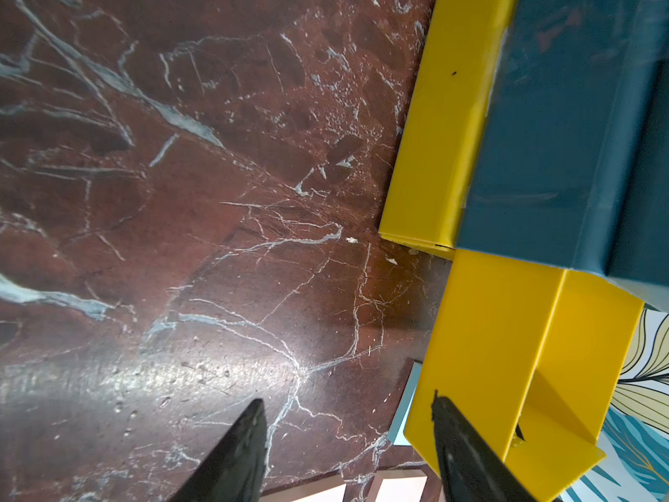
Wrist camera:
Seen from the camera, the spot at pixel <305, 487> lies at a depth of 23.7 centimeters.
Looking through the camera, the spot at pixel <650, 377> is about 54.6 centimeters away.
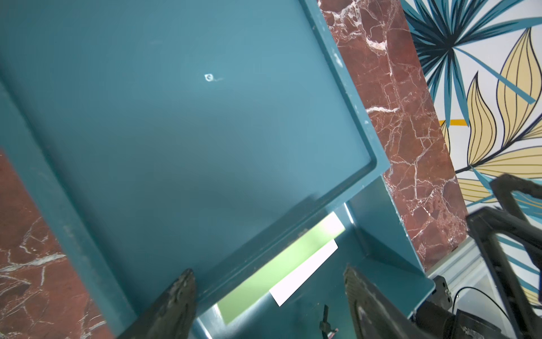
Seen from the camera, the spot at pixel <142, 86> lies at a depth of 10.2 centimeters.
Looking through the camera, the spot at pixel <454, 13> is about 45.4 centimeters away.
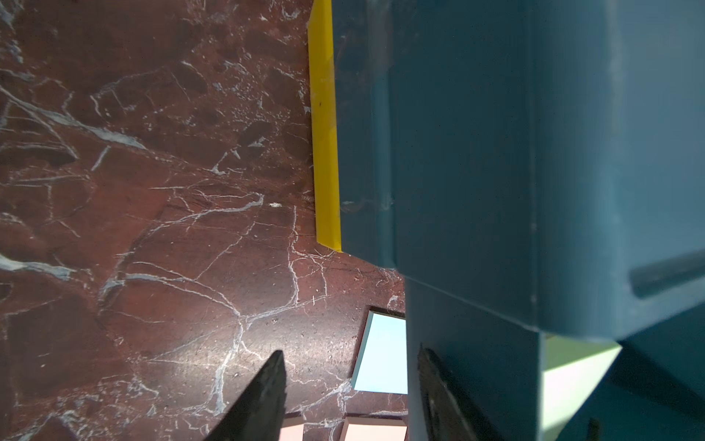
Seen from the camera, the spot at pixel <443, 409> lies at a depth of 6.9 centimeters.
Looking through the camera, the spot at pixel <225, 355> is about 22.6 centimeters away.
